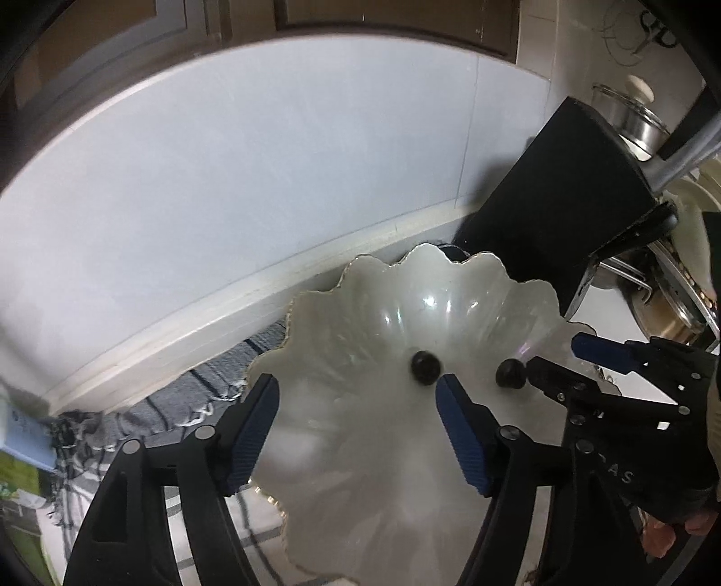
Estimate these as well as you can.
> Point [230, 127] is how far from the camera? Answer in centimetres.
Close to 14.0 cm.
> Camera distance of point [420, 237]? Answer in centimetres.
Roughly 30.5 cm from the viewpoint.
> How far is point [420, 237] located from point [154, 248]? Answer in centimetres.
Somewhere around 26.8 cm.
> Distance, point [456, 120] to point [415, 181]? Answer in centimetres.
That's roughly 8.4 cm.
